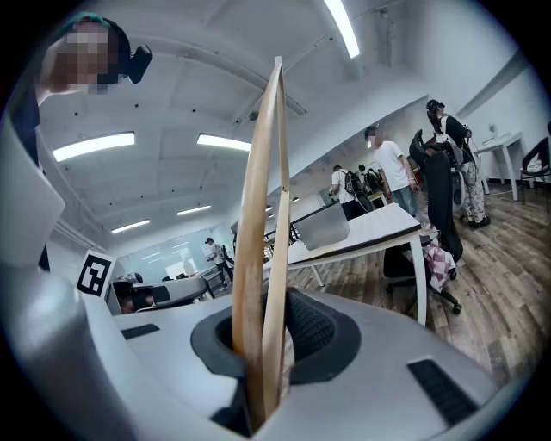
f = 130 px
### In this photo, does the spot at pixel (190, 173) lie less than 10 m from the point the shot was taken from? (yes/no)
yes

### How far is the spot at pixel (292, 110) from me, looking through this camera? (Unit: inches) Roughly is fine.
Looks like 113 in.

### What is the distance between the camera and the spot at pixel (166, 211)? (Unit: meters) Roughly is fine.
The camera is 4.82 m from the spot at pixel (166, 211).

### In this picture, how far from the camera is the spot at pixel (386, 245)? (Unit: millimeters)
Around 587 mm.

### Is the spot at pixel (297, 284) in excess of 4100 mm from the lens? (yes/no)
no

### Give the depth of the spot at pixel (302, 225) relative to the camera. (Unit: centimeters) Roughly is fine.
106 cm from the camera.

